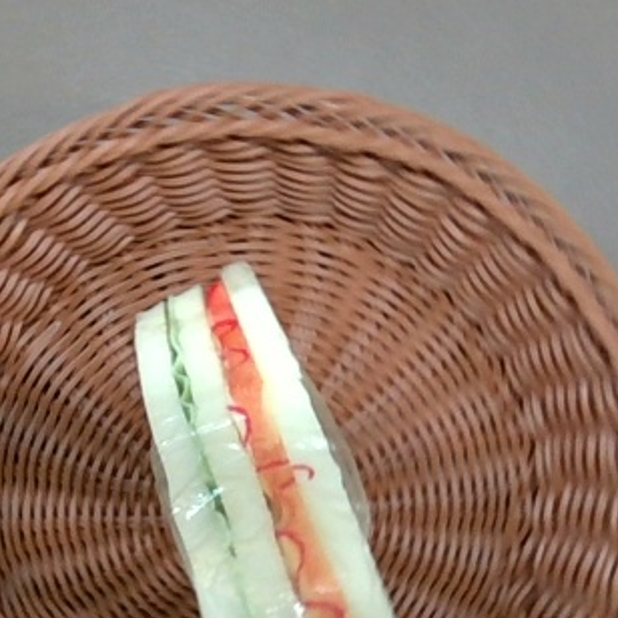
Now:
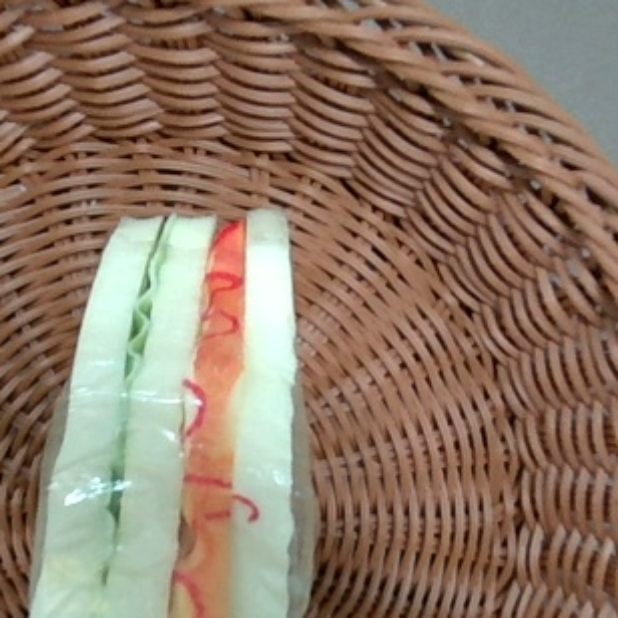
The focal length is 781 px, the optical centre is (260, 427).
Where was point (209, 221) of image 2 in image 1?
[197, 291]
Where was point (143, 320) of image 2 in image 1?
[183, 378]
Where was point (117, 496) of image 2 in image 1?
[218, 499]
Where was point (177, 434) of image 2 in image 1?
[239, 443]
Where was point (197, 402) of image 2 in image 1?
[242, 417]
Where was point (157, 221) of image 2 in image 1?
[162, 307]
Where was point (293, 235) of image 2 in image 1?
[260, 269]
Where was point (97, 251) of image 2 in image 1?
[128, 343]
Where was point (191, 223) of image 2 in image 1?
[186, 298]
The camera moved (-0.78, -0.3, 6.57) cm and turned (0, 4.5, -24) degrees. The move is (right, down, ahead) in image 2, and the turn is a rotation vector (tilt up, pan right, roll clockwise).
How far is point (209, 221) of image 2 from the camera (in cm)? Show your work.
In image 1: (197, 291)
Lens distortion: small
Without the rotation = (197, 291) rotated by (0, -4.5, 24) degrees = (198, 263)
Parallax in y = 263 - 221 = 42 px
Pixels from centre = 263 - 427 = -164 px
Depth = (focal length × move down - pixels from centre × move ahead) / parallax = (781 × (-0.3) - (-164) × 6.57) / 42 = (-234.3 - (-1077.48)) / 42 = 843.18 / 42 = 20.1 cm
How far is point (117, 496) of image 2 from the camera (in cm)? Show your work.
In image 1: (218, 499)
Lens distortion: small
Without the rotation = (218, 499) rotated by (0, -4.5, 24) degrees = (132, 463)
Parallax in y = 463 - 496 = -33 px
Pixels from centre = 463 - 427 = 36 px
Depth = (focal length × move down - pixels from centre × move ahead) / parallax = (781 × (-0.3) - 36 × 6.57) / (-33) = (-234.3 - 236.52) / (-33) = -470.82 / (-33) = 14.3 cm
